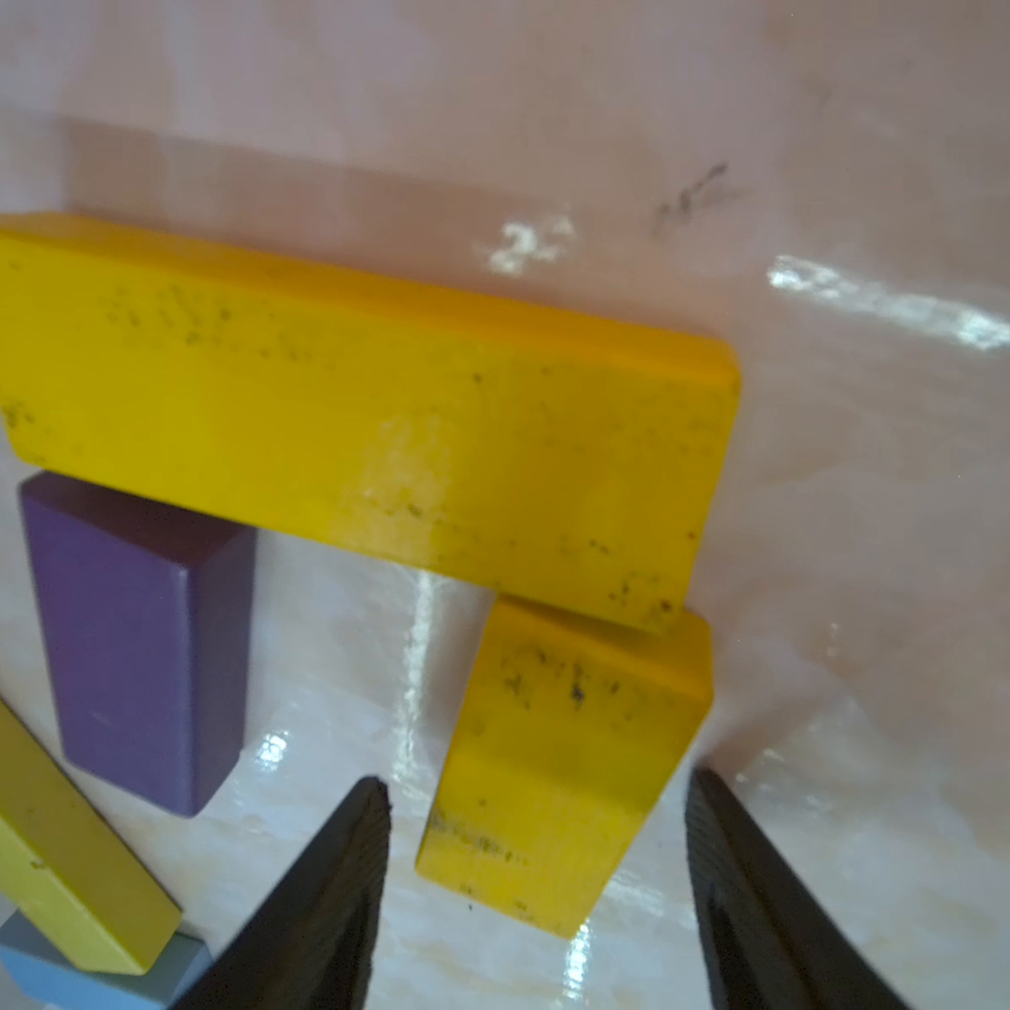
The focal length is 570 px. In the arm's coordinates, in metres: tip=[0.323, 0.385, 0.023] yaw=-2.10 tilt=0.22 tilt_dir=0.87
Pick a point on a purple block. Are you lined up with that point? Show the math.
Purple block: pixel (130, 638)
Where the gripper would land: (529, 816)
Gap right in the image ~ -0.063 m
Gap up in the image ~ 0.028 m
Image right, in the arm's axes = (cos(yaw), sin(yaw)) = (cos(-2.10), sin(-2.10)) = (-0.505, -0.863)
Image up, in the arm's axes = (-sin(yaw), cos(yaw)) = (0.863, -0.505)
Move = gap right * image right + gap up * image up = -0.063 * (-0.505, -0.863) + 0.028 * (0.863, -0.505) = (0.056, 0.040) m
New position = tip + move = (0.323, 0.385) + (0.056, 0.040) = (0.379, 0.425) m
Distance to move = sqrt(0.056**2 + 0.040**2) = 0.069 m
Lined up (within 0.02 m)? 0.069 >= 0.02, so no
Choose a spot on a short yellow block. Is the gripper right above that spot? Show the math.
Short yellow block: pixel (567, 752)
Where the gripper would land: (529, 816)
Gap right in the image ~ 0.007 m
Gap up in the image ~ 0.022 m
Image right, in the arm's axes = (cos(yaw), sin(yaw)) = (cos(-2.10), sin(-2.10)) = (-0.505, -0.863)
Image up, in the arm's axes = (-sin(yaw), cos(yaw)) = (0.863, -0.505)
Move = gap right * image right + gap up * image up = 0.007 * (-0.505, -0.863) + 0.022 * (0.863, -0.505) = (0.015, -0.017) m
New position = tip + move = (0.323, 0.385) + (0.015, -0.017) = (0.338, 0.368) m
Distance to move = sqrt(0.015**2 + (-0.017)**2) = 0.023 m
Lined up (within 0.02 m)? 0.023 >= 0.02, so no
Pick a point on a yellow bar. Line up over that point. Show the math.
Yellow bar: pixel (348, 411)
Where the gripper would land: (529, 816)
Gap right in the image ~ -0.019 m
Gap up in the image ~ 0.066 m
Image right, in the arm's axes = (cos(yaw), sin(yaw)) = (cos(-2.10), sin(-2.10)) = (-0.505, -0.863)
Image up, in the arm's axes = (-sin(yaw), cos(yaw)) = (0.863, -0.505)
Move = gap right * image right + gap up * image up = -0.019 * (-0.505, -0.863) + 0.066 * (0.863, -0.505) = (0.067, -0.017) m
New position = tip + move = (0.323, 0.385) + (0.067, -0.017) = (0.390, 0.368) m
Distance to move = sqrt(0.067**2 + (-0.017)**2) = 0.069 m
Lined up before moving (within 0.02 m)? 0.069 >= 0.02, so no
